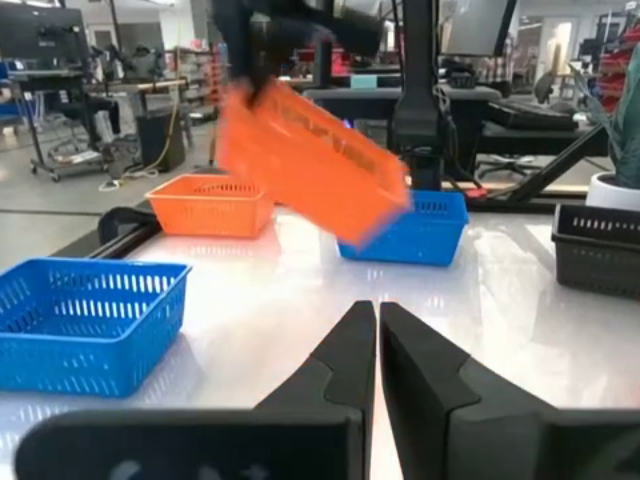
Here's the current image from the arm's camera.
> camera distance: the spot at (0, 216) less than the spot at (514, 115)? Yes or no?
no
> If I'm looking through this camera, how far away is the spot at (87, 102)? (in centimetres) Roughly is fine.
around 349cm
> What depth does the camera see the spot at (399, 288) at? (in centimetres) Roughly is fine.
around 51cm
